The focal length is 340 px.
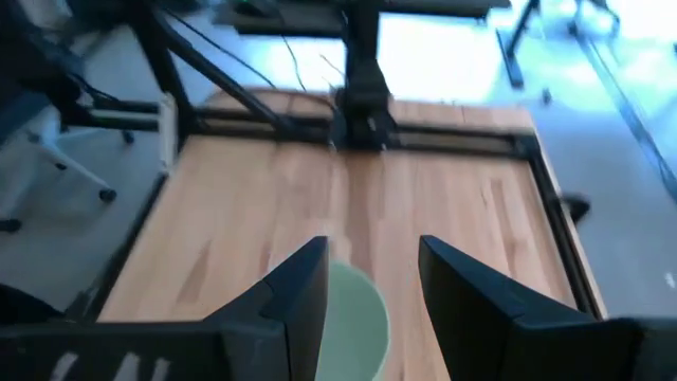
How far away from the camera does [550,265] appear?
22.98 inches

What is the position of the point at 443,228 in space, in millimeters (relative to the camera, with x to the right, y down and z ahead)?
(179, 66, 621)

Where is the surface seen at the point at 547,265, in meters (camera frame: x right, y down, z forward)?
(0.347, 0.126, 0.584)

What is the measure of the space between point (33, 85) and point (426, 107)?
792 mm

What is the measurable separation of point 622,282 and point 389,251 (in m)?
1.470

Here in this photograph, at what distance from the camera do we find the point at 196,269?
55.4cm

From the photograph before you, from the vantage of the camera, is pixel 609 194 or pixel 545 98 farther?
pixel 545 98

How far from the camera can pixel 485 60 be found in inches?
99.92

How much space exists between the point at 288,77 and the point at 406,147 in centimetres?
39.3

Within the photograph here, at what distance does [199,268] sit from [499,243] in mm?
514

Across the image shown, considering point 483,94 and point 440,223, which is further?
point 483,94

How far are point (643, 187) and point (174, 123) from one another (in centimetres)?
225.5

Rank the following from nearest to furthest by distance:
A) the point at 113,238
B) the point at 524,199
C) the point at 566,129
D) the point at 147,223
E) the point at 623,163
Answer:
the point at 147,223 → the point at 524,199 → the point at 113,238 → the point at 623,163 → the point at 566,129

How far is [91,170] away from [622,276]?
2531 millimetres

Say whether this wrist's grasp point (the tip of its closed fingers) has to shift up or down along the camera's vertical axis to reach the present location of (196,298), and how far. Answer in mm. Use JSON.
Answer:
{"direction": "down", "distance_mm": 147}

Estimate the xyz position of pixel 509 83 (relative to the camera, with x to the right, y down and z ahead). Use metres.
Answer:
(1.147, -0.754, 2.380)

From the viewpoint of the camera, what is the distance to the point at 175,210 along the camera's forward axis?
622 millimetres

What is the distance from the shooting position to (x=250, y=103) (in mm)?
661

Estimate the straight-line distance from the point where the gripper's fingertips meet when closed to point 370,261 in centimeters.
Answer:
47.8

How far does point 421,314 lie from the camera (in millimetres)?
524

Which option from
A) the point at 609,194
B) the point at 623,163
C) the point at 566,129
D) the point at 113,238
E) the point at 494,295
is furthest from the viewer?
the point at 566,129

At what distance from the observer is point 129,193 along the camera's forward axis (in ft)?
5.300

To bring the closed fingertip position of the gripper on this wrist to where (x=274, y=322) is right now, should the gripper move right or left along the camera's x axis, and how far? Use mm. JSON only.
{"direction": "left", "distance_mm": 22}

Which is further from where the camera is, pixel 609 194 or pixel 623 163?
pixel 623 163

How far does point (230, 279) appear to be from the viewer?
21.50 inches

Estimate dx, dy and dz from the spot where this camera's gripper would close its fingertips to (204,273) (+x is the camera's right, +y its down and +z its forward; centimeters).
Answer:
(-23.6, 11.4, 44.2)

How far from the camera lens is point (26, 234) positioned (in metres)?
1.465
